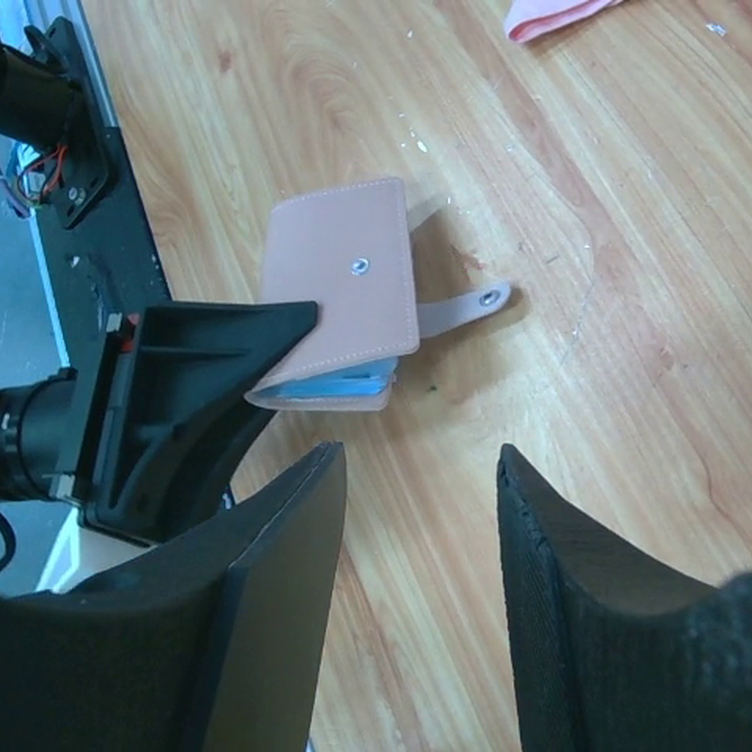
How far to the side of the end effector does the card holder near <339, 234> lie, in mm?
46 mm left.
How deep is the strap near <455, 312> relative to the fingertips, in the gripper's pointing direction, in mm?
158 mm.
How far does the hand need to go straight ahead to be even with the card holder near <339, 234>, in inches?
7.4 in.
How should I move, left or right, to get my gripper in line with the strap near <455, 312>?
Right.
